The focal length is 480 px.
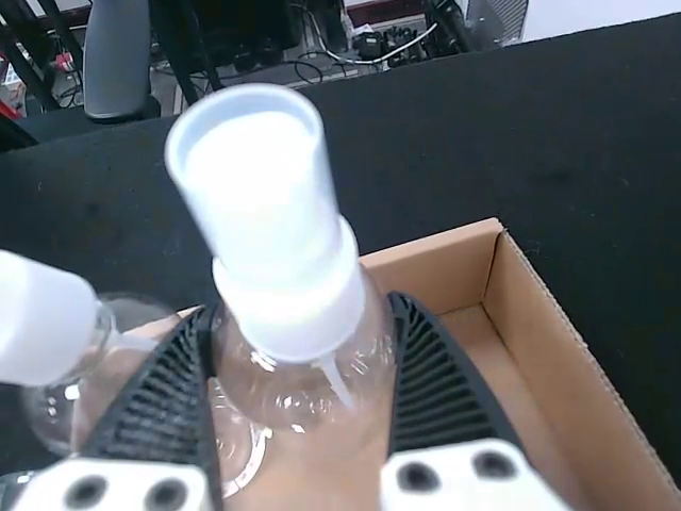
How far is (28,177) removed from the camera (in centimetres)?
26.6

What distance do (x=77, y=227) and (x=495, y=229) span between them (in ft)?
0.650

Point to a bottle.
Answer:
[279,257]

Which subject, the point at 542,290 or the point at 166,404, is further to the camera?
the point at 542,290

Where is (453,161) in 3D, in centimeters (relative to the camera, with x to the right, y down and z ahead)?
(6.1, -4.5, 24.7)

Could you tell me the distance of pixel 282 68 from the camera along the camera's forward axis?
159.2cm

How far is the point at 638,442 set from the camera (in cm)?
12.5

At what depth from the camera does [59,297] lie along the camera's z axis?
0.090 metres

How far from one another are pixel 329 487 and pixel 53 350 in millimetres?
114

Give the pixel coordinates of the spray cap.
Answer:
[261,214]

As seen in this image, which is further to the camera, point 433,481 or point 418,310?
point 418,310

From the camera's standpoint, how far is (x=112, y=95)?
0.533m

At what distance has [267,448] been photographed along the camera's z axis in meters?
0.179

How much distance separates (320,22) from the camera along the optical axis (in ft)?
5.494

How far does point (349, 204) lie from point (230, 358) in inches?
5.54

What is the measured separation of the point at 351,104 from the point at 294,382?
20.2 centimetres

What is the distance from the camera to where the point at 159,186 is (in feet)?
0.815

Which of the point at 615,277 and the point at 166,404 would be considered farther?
the point at 615,277

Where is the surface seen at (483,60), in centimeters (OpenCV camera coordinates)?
(8.7, -11.1, 28.4)
